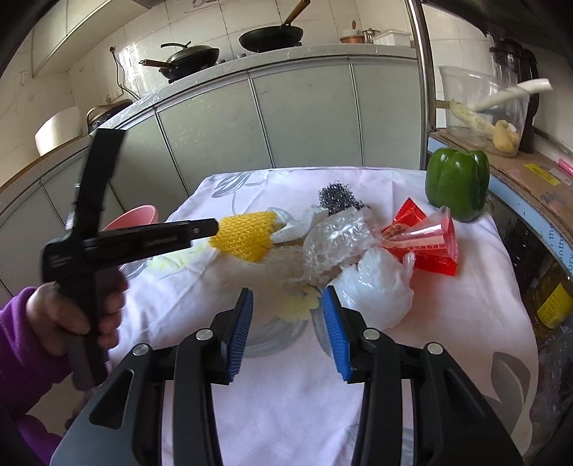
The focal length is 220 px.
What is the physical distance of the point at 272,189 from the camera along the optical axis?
355 millimetres

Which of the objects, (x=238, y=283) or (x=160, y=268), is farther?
(x=160, y=268)

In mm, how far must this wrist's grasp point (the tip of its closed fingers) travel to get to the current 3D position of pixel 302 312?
60

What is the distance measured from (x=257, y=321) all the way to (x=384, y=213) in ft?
0.63

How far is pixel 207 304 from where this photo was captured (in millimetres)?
204

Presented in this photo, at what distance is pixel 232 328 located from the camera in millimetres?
83

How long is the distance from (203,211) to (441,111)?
54.6 centimetres

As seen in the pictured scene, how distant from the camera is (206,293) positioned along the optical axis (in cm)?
21.7

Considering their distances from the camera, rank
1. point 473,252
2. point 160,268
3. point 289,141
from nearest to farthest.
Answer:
1. point 473,252
2. point 160,268
3. point 289,141

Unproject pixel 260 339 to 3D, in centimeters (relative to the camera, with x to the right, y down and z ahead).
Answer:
(-2.2, 8.5, 16.7)

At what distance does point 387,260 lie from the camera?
138 millimetres

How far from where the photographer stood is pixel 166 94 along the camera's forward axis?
61.2 cm

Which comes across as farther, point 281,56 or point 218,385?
point 281,56

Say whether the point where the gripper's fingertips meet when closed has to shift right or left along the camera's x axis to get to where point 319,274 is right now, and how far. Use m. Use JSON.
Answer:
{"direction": "right", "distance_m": 0.025}

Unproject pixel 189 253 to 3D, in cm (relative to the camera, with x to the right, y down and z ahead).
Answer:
(-13.1, 2.2, 27.5)

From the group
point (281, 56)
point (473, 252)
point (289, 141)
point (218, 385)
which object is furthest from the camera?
point (289, 141)

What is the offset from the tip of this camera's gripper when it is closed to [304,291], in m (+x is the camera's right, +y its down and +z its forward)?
(0.015, 0.014, 0.069)

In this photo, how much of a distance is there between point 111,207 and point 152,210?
66.9 cm

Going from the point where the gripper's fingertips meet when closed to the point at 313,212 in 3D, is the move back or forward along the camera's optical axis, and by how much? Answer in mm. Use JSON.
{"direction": "forward", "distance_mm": 44}

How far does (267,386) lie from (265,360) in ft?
0.07

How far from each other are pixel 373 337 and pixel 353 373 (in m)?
0.02

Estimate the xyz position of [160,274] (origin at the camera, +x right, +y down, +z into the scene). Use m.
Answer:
(-0.167, 0.050, 0.253)

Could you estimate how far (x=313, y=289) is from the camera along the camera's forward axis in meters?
0.20

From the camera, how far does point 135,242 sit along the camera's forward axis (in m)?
0.12

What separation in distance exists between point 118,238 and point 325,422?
178mm

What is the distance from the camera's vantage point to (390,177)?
294 mm

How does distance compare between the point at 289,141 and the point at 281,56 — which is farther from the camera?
the point at 289,141
